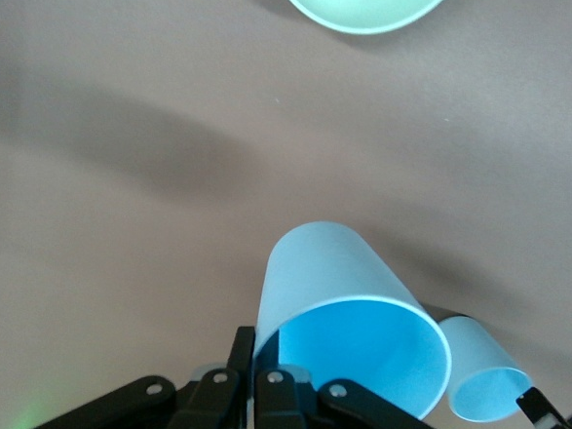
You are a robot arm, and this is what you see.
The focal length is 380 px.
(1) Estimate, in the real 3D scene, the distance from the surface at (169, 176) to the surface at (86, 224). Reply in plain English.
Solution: The Euclidean distance from the surface at (169, 176) to the surface at (86, 224) measures 96 millimetres.
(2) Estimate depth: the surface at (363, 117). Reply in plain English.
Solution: The distance between the lens and the surface at (363, 117) is 315 millimetres.
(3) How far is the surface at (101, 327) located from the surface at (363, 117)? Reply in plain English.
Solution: distance from the surface at (101, 327) to the surface at (363, 117) is roughly 347 millimetres
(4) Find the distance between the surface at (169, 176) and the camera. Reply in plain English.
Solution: The surface at (169, 176) sits 333 millimetres from the camera.
